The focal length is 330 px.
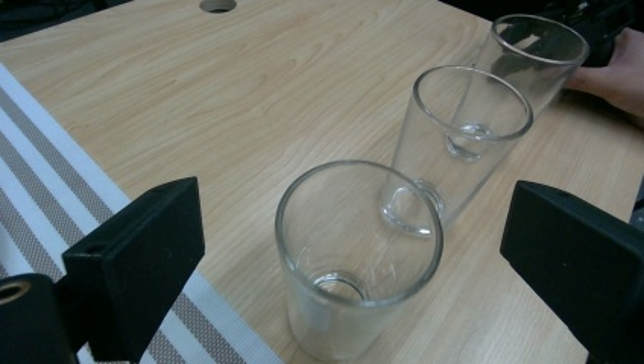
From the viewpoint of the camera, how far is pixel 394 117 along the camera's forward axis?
328 mm

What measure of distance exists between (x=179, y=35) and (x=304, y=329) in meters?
0.383

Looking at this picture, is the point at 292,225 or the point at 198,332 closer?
the point at 292,225

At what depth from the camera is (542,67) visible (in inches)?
8.14

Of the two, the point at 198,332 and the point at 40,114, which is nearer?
the point at 198,332

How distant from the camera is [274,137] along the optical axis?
0.302 metres

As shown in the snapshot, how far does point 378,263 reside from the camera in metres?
0.184

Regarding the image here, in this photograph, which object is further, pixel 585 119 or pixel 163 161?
pixel 585 119

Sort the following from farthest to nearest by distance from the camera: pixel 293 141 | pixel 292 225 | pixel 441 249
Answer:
pixel 293 141 > pixel 292 225 > pixel 441 249

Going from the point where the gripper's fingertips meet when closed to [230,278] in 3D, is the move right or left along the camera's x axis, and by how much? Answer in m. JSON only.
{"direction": "left", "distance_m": 0.071}

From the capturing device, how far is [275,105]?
12.93 inches

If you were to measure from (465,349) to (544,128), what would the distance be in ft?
0.803

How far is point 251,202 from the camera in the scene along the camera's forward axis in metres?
0.257

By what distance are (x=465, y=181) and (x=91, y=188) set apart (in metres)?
0.269

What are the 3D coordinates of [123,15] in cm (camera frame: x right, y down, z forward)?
(-25.4, -21.4, 41.9)

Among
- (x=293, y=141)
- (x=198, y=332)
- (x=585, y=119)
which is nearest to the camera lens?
(x=198, y=332)

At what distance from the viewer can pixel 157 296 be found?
0.073m

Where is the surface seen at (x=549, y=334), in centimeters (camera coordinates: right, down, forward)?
(14.5, 9.7, 20.8)

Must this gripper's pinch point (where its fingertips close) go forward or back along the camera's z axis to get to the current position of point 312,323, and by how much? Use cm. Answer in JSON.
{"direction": "forward", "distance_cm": 2.6}

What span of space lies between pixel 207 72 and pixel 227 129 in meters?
0.095

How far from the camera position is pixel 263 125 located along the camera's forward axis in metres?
0.310

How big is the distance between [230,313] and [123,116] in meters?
0.219

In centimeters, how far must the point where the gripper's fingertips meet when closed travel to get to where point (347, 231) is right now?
6.6

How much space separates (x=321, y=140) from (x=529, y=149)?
197 mm

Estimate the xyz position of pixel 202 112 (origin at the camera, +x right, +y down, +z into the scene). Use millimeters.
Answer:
(-115, -67, 316)

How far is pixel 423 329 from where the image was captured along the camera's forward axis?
8.14 inches

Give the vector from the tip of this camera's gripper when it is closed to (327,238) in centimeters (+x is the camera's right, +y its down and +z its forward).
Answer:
(-0.7, 2.4, 6.7)
